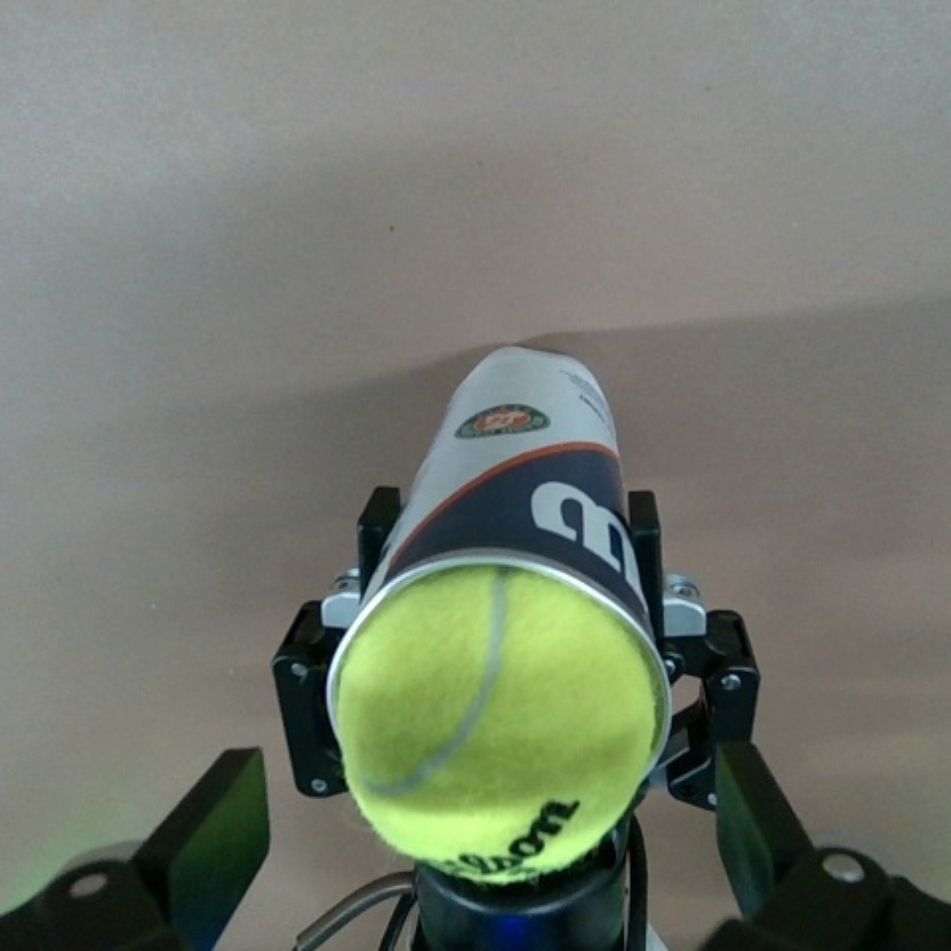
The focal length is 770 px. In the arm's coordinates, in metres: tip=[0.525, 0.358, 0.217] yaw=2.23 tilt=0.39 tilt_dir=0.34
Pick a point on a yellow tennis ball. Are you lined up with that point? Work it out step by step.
Yellow tennis ball: pixel (500, 714)
Spot straight below the gripper: (493, 757)
Offset right in the image: about 0.002 m
Offset up in the image: about 0.010 m
Image right, in the arm's axes = (cos(yaw), sin(yaw)) = (cos(2.23), sin(2.23)) = (-0.612, 0.790)
Image up, in the arm's axes = (-sin(yaw), cos(yaw)) = (-0.790, -0.612)
Move = offset right * image right + offset up * image up = 0.002 * (-0.612, 0.790) + 0.010 * (-0.790, -0.612) = (-0.009, -0.005) m
Target = tip + move = (0.525, 0.358) + (-0.009, -0.005) = (0.516, 0.353) m
Length of the move = sqrt((-0.009)^2 + (-0.005)^2) = 0.010 m
Lined up (within 0.02 m)? 0.010 < 0.02, so yes
